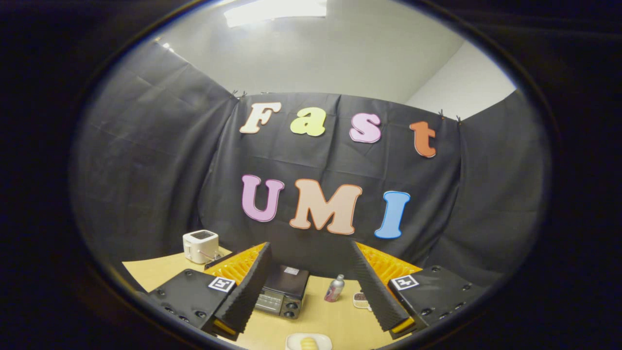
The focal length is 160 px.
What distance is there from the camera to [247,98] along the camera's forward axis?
1100 millimetres

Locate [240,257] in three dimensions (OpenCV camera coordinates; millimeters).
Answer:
(-60, 70, 103)

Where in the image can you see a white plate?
(293, 341)

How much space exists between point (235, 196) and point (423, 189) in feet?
3.788

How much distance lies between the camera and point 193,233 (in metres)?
0.697

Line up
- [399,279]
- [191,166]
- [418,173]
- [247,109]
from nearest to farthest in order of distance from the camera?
1. [399,279]
2. [418,173]
3. [191,166]
4. [247,109]

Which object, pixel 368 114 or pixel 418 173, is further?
pixel 368 114

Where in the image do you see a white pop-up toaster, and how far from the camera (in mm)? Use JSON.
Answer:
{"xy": [200, 246], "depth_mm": 604}

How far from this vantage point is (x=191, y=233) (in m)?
0.685

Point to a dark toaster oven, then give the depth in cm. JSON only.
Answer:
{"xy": [284, 291], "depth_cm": 37.7}

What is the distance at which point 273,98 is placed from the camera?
3.414 ft

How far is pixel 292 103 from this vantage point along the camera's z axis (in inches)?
38.98

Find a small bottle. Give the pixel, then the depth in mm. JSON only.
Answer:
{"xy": [335, 288], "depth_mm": 510}

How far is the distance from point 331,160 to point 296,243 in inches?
22.65

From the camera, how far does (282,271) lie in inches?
20.61

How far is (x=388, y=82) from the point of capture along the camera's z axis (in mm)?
1491

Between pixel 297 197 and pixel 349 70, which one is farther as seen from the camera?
pixel 349 70

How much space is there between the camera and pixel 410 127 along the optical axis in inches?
31.28

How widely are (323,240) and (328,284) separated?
31.3 cm

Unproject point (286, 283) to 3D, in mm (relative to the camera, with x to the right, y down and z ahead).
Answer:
(-99, 409, 437)

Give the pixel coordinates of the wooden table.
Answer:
[335,321]

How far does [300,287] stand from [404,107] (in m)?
1.229
